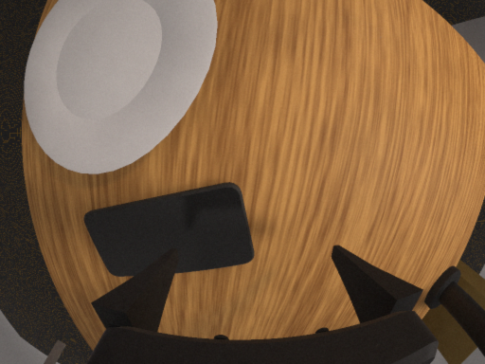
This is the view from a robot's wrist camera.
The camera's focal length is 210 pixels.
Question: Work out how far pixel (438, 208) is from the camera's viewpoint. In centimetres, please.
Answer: About 17.3 cm.

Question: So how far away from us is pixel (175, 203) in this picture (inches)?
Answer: About 5.7 in.

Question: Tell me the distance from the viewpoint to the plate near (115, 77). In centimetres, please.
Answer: About 12.2 cm.

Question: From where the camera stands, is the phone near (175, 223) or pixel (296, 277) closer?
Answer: The phone near (175, 223).

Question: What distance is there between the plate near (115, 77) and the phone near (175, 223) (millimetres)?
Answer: About 122 mm.

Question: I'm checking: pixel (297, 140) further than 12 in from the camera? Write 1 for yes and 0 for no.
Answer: 0

